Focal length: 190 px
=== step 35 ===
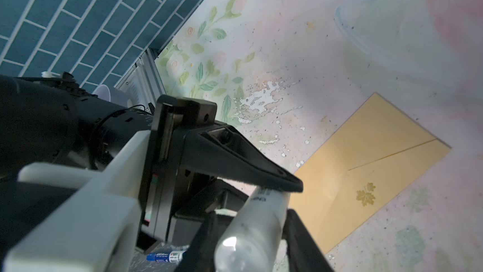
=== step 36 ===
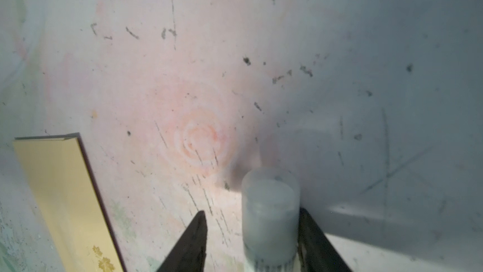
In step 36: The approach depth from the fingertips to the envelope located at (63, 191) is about 64mm.
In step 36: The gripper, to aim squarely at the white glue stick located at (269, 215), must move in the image up.
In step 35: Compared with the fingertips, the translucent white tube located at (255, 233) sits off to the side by 4mm right.
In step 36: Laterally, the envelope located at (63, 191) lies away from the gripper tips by 168mm left.
